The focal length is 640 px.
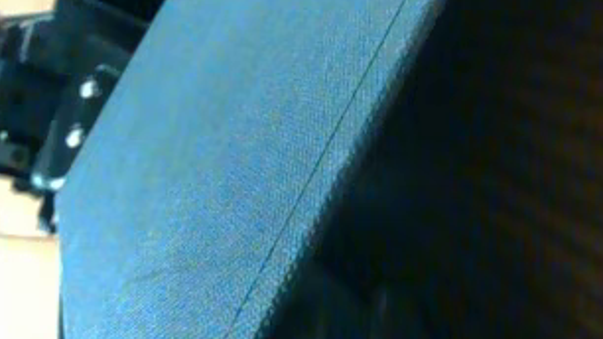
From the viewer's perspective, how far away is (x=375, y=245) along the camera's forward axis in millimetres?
188

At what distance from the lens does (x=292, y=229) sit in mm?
94

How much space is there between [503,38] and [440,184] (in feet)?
0.133

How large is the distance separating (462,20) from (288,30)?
46 millimetres

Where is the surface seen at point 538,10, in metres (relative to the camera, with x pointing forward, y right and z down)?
(0.127, 0.049, -0.033)

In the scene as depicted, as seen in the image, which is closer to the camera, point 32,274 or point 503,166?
point 503,166

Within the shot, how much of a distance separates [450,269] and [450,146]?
2.9 centimetres

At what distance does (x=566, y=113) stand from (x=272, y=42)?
0.061 meters

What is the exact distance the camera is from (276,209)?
0.101 meters

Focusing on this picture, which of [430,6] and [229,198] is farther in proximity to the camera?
[229,198]

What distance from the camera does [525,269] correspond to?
0.132 meters

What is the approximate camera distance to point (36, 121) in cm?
27.0

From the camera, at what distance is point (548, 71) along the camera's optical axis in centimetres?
12.5

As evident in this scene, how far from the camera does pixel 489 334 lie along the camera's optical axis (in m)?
0.143

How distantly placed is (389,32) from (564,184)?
5.1 cm

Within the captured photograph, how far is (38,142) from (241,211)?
0.192 metres

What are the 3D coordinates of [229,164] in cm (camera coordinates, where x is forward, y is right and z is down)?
(12.6, -1.4, -0.1)

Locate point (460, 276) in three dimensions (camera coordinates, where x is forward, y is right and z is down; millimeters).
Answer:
(153, 38, 25)

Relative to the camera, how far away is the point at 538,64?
12.8 cm

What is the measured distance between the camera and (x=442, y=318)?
160 mm

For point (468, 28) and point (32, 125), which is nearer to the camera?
point (468, 28)

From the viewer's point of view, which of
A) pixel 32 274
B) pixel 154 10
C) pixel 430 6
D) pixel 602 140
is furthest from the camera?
pixel 32 274

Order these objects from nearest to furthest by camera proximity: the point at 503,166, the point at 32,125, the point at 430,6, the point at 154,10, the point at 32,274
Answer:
the point at 430,6
the point at 503,166
the point at 32,125
the point at 154,10
the point at 32,274
